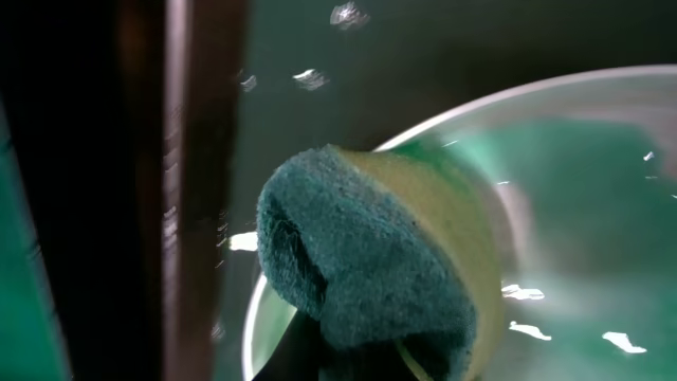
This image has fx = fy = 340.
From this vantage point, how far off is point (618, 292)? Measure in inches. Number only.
3.9

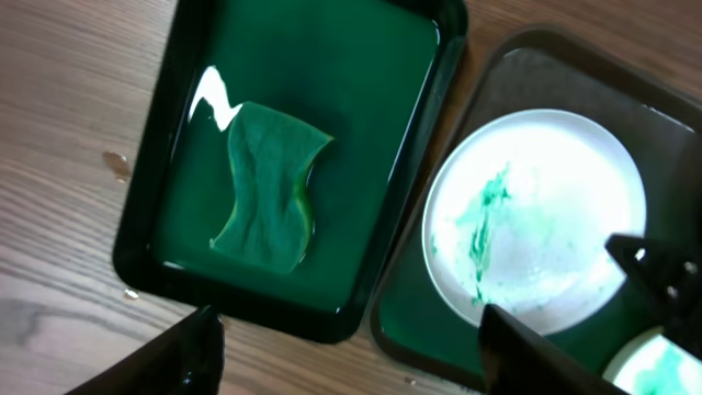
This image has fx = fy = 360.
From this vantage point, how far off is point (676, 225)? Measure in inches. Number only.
12.3

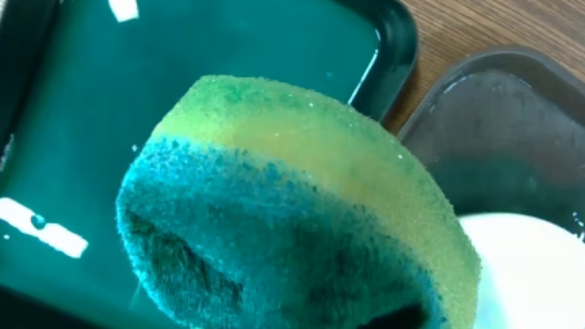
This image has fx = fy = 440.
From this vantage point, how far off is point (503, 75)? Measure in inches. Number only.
10.4

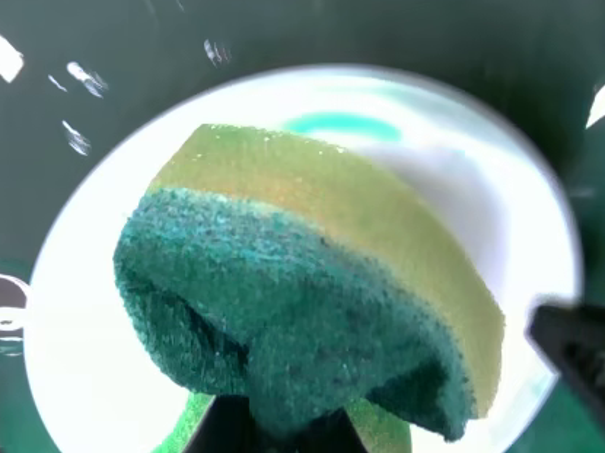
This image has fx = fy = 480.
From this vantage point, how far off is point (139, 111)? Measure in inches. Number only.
5.6

